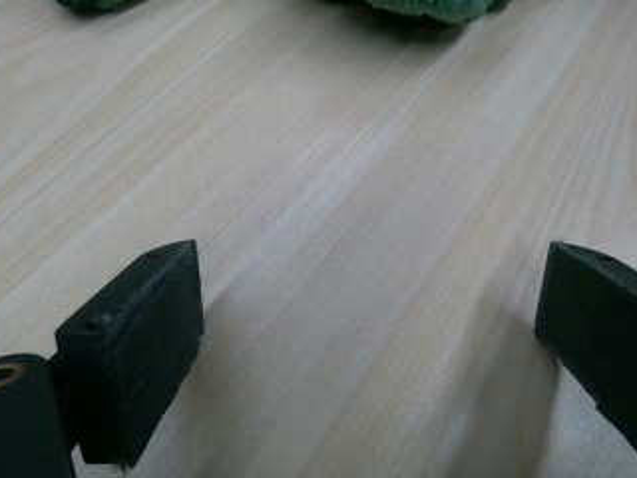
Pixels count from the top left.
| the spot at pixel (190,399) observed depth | 10 centimetres |
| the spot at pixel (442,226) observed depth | 12 centimetres |
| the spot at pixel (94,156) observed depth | 13 centimetres |
